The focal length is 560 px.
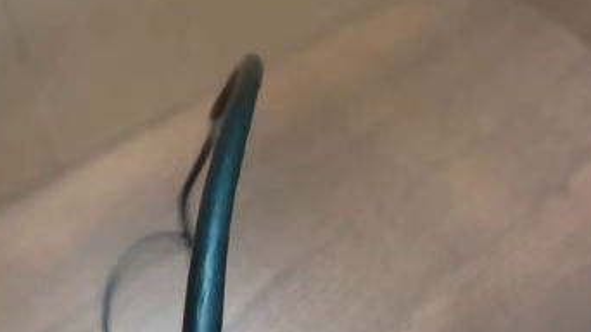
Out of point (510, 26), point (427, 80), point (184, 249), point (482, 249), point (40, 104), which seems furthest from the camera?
point (510, 26)

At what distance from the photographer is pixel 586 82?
88.1 cm

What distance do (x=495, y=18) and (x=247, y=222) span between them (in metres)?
0.547

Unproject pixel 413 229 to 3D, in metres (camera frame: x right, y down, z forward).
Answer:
(0.135, 0.074, 0.684)

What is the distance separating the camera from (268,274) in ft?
2.031

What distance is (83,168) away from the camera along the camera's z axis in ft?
2.160

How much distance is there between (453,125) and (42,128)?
0.526m

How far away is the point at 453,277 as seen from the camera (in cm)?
65.5

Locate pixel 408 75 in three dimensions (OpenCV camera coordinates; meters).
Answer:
(0.156, -0.128, 0.837)

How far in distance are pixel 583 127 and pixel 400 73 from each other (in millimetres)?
249

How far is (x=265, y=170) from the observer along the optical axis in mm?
700

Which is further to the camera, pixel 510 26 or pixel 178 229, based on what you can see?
pixel 510 26

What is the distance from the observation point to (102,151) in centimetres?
67.8

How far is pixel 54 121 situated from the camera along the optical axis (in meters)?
0.590

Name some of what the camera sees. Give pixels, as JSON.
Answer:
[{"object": "single black cord", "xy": [204, 260]}]

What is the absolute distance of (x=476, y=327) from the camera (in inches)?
24.51

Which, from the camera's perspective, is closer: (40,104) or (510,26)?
(40,104)

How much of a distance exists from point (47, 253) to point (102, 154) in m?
0.146
